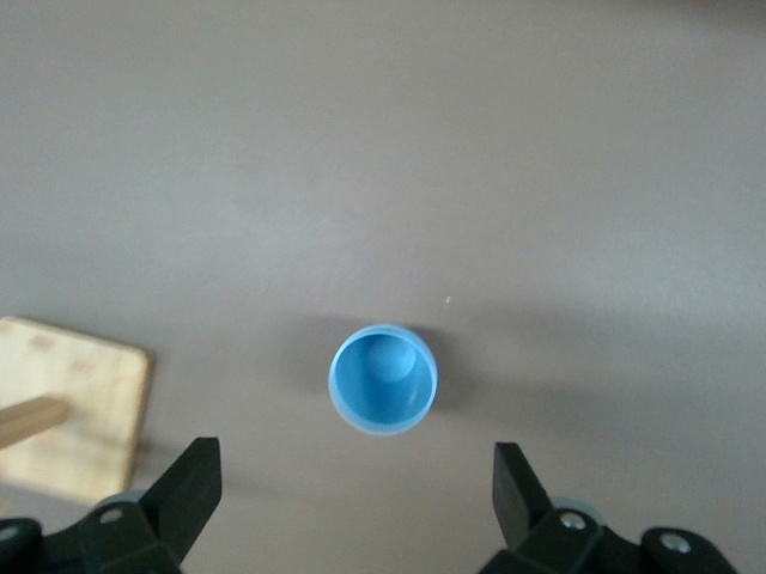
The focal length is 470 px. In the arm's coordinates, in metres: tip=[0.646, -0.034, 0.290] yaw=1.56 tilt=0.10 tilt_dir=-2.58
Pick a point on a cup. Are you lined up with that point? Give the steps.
Cup: at (384, 377)
Where the gripper would land: (393, 357)
Error right in the image: about -0.009 m
Error up in the image: about -0.019 m
Image right, in the arm's axes = (cos(yaw), sin(yaw)) = (cos(1.56), sin(1.56)) = (0.011, 1.000)
Image up, in the arm's axes = (-sin(yaw), cos(yaw)) = (-1.000, 0.011)
Move = error right * image right + error up * image up = -0.009 * (0.011, 1.000) + (-0.019) * (-1.000, 0.011) = (0.019, -0.009) m
New position = tip + move = (0.646, -0.034) + (0.019, -0.009) = (0.665, -0.043) m
Length of the move = sqrt(0.019^2 + (-0.009)^2) = 0.021 m
Lined up (within 0.02 m)? 0.021 >= 0.02, so no
